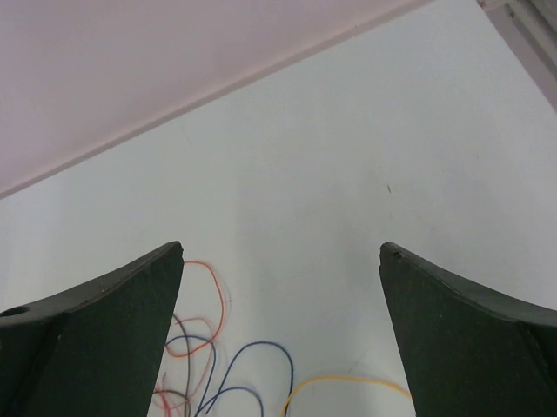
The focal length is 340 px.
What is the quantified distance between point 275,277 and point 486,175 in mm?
239

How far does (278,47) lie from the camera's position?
1.627ft

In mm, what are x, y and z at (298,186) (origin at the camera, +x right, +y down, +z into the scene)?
(19, -29, 407)

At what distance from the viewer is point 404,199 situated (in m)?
0.353

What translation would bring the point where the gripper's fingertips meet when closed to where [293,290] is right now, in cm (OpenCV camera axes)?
(1.3, 6.8, 21.1)

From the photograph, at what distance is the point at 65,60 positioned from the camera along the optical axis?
18.07 inches

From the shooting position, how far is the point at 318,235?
37.4 centimetres

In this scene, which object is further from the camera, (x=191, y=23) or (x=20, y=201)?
(x=20, y=201)

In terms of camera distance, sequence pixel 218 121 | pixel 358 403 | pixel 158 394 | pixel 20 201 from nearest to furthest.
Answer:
pixel 358 403 < pixel 158 394 < pixel 218 121 < pixel 20 201

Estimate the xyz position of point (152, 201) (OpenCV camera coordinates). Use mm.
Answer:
(-187, -12, 491)

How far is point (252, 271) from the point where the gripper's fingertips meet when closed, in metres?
0.245

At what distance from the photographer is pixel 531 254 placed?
11.48 inches

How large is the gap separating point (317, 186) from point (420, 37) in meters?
0.233

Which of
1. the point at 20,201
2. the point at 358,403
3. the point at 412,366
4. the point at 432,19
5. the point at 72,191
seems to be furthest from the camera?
the point at 20,201

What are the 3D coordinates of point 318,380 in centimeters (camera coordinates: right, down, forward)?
(3.4, 16.0, 31.7)

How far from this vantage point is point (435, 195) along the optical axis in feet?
1.123

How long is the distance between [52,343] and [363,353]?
29.3cm

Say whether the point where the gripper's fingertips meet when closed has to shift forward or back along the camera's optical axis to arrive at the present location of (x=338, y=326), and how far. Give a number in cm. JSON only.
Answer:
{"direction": "forward", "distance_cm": 18.0}

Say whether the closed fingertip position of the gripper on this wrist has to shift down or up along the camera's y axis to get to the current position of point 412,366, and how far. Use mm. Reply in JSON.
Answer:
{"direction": "down", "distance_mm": 35}

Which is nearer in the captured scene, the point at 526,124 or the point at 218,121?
the point at 526,124

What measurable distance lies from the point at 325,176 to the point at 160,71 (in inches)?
11.84

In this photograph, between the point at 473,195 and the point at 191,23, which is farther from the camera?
the point at 191,23

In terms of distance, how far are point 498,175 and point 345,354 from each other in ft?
0.743

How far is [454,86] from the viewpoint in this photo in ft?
1.250

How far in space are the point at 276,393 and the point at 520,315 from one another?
305 mm

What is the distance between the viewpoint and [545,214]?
11.80 inches

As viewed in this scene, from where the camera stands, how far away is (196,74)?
0.514 metres
